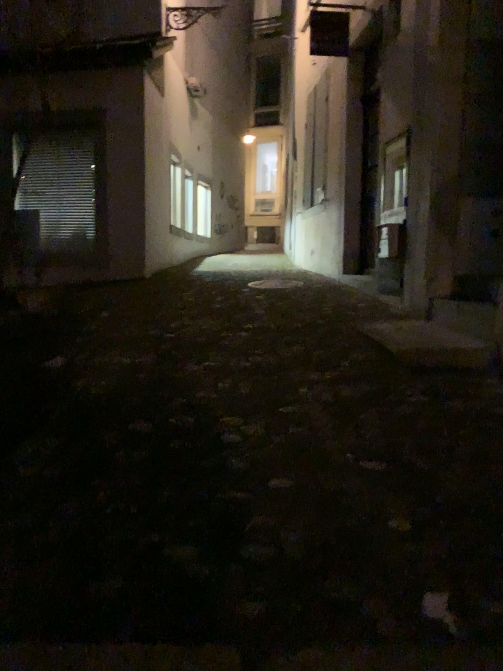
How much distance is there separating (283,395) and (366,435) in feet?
1.81

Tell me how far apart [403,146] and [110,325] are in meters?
2.92

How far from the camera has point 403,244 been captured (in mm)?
4922

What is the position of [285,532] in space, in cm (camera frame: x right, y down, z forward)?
(12, 69, 188)

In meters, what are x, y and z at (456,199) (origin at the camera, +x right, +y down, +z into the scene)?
(1.66, -1.04, 4.47)

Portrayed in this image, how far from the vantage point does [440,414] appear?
9.02ft

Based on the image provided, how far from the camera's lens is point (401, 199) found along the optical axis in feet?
16.2

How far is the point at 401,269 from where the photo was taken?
4.97 meters

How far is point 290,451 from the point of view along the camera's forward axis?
2391 millimetres

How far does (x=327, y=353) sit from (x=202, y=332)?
100 cm

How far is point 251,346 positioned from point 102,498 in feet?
6.38

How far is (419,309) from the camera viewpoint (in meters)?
4.66

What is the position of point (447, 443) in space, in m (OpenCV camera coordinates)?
(0.89, 0.52, 2.50)

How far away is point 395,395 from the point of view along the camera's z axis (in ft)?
9.80

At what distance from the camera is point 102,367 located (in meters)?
3.28

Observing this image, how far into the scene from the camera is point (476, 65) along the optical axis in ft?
14.2
